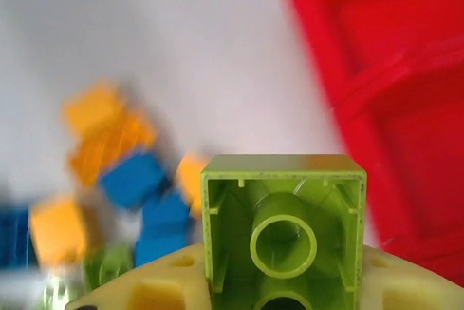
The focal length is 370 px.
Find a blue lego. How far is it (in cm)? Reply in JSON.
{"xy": [139, 177], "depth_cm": 26.6}
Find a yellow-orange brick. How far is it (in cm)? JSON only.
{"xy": [64, 227], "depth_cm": 25.1}
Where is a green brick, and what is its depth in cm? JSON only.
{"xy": [304, 227], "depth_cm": 7.0}
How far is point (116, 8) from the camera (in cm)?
35.7
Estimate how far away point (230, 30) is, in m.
0.351
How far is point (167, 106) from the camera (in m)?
0.320
